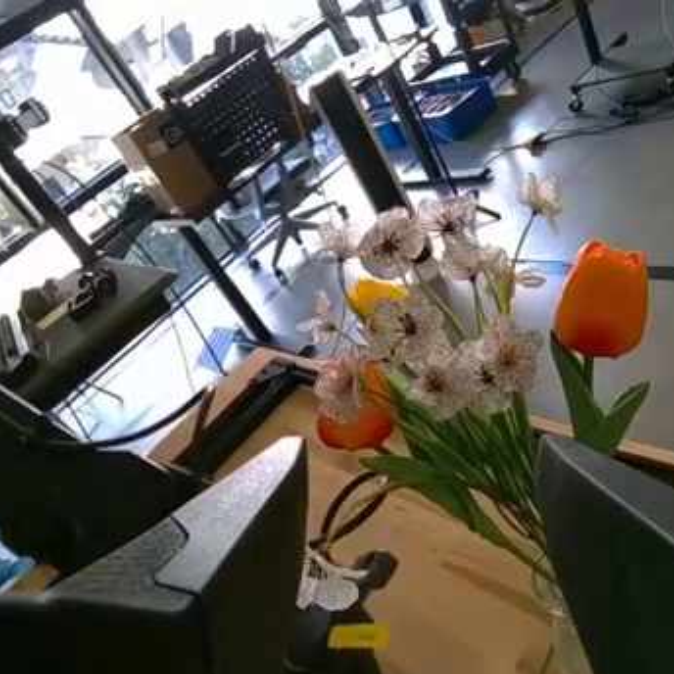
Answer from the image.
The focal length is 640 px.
Determine the left-right offset of the red-orange tulip located at column 604, row 296 from the fingertips.
Options: 76mm to the left | 76mm to the right
76mm to the right
Determine the lateral and vertical displacement of the end effector required to align it with the blossom located at column 394, row 241 in the end effector's frame. Report lengths in millimetres.
0mm to the left, 1mm up
I need the approach-axis distance from the fingertips to the red-orange tulip located at column 604, row 296.
Options: 62mm | 132mm
132mm
